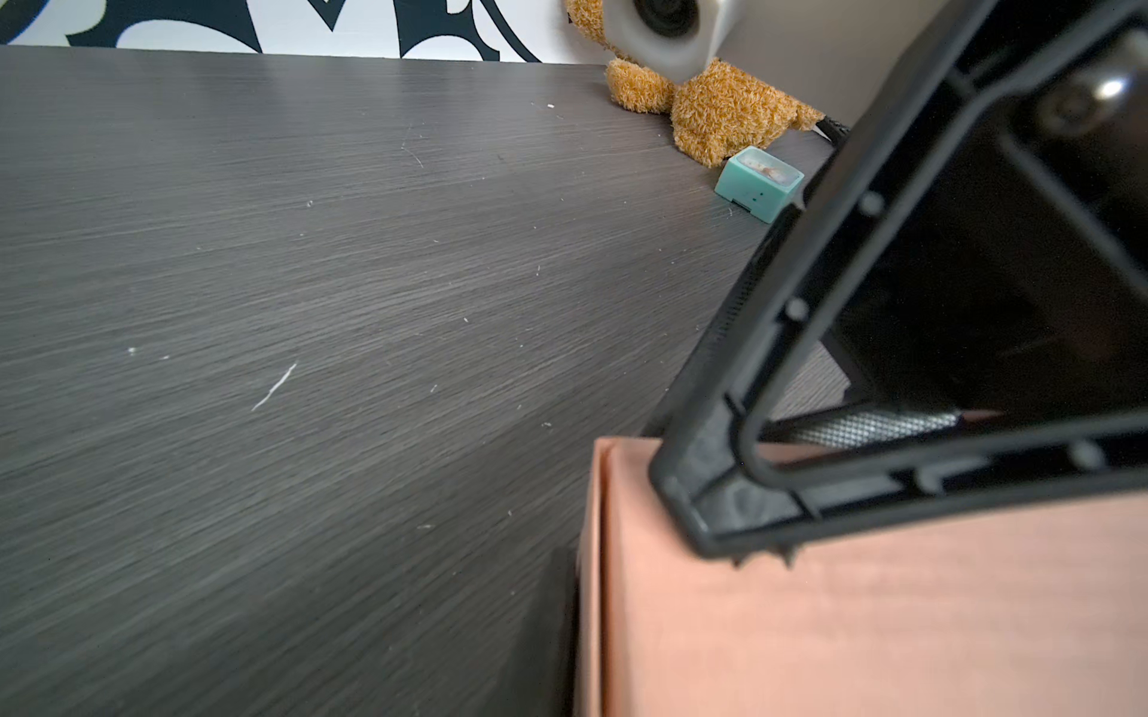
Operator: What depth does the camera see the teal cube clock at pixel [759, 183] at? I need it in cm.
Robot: 34.9
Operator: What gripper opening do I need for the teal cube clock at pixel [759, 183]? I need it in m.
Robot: 0.063
